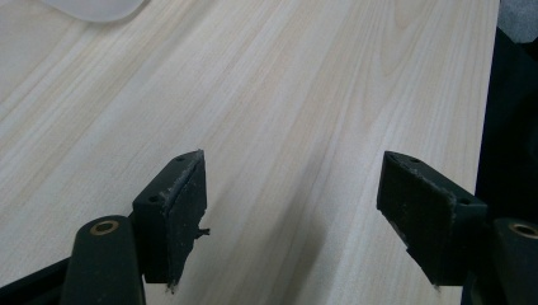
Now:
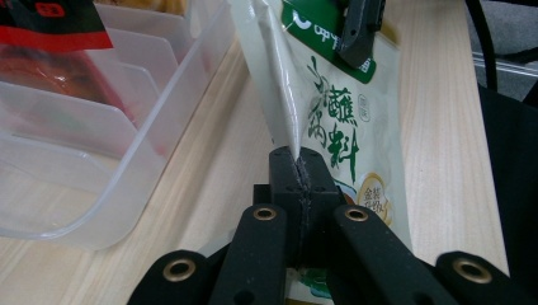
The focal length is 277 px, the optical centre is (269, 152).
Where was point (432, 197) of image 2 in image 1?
[434, 75]
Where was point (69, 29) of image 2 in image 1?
out of view
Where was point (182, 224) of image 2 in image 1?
[185, 29]
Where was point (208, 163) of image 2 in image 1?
out of view
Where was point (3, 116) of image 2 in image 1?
out of view
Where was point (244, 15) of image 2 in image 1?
out of view
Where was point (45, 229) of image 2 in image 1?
out of view
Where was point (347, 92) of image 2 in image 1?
out of view
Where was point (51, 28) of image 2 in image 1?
out of view
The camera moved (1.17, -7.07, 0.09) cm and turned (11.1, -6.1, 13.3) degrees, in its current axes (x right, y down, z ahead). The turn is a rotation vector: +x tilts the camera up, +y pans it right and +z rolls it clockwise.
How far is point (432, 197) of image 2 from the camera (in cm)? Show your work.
Match in image 1: (434, 75)
Lens distortion: small
Without the rotation = (434, 75) rotated by (-11.1, 6.1, -13.3) degrees = (450, 87)
Shift in y = 87 - 197 = -110 px
Pixels from centre = 87 - 152 = -65 px
Depth = (focal length * move down - pixels from centre * move ahead) / shift = (277 * (-7.07) - (-65) * 0.09) / (-110) = (-1958.39 - (-5.85)) / (-110) = -1952.54 / (-110) = 17.8 cm
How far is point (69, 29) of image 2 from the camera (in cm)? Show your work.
Match in image 1: out of view, so can't triangulate
Estimated depth ~ 11.8 cm
